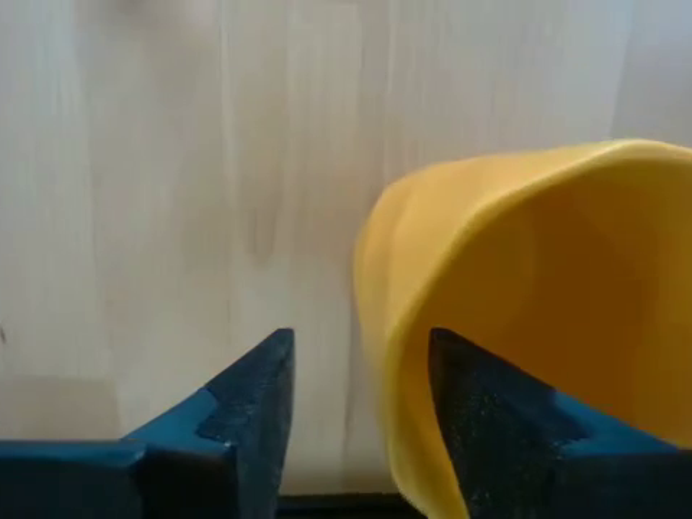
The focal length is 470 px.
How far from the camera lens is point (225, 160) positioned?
166 mm

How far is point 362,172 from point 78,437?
158 mm

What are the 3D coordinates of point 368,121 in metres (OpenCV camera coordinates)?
(0.008, -0.050, 0.170)

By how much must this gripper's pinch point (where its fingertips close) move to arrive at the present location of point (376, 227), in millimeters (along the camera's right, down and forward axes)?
(7, -31, 50)

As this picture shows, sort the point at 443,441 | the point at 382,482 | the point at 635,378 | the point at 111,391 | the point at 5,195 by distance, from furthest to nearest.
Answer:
1. the point at 382,482
2. the point at 111,391
3. the point at 5,195
4. the point at 635,378
5. the point at 443,441

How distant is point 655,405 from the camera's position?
125 mm

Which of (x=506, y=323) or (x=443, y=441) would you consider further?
(x=506, y=323)

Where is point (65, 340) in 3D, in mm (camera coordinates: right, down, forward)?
(-109, 32, 174)

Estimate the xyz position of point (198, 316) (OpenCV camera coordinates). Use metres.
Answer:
(-0.058, 0.022, 0.179)

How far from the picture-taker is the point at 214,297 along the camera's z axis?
17.8 centimetres

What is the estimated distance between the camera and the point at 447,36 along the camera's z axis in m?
0.167

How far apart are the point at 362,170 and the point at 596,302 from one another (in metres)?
0.090

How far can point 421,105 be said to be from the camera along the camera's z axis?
6.76 inches

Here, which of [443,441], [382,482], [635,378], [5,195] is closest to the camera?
[443,441]

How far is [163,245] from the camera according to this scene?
0.170 metres

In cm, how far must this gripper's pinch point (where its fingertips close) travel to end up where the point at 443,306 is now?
7.9

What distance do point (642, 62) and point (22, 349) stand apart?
0.852 feet

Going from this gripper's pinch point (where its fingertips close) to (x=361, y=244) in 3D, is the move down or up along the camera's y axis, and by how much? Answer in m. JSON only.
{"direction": "up", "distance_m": 0.026}

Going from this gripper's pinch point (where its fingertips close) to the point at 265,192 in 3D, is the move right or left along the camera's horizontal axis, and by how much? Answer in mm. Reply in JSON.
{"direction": "left", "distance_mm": 33}

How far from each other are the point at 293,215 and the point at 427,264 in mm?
97

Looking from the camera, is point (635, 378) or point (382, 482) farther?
point (382, 482)

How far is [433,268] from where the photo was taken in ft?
0.273

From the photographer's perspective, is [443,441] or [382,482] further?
[382,482]

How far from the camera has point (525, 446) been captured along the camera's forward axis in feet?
0.218

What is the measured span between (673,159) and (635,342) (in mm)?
66

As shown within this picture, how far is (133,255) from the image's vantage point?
17.0cm

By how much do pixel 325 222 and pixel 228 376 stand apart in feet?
0.350
